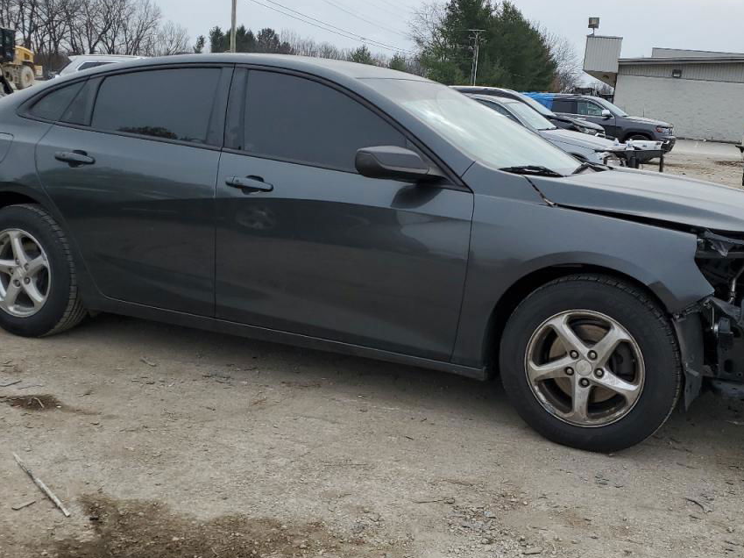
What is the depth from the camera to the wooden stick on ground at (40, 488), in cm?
326.4
